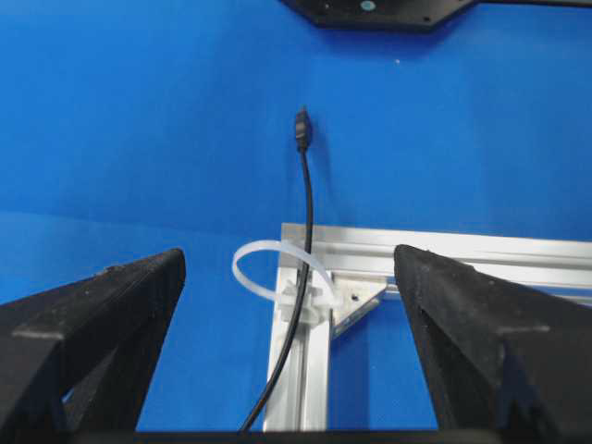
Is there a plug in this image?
Yes
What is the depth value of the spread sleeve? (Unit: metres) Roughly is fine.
I don't see any spread sleeve in this image.
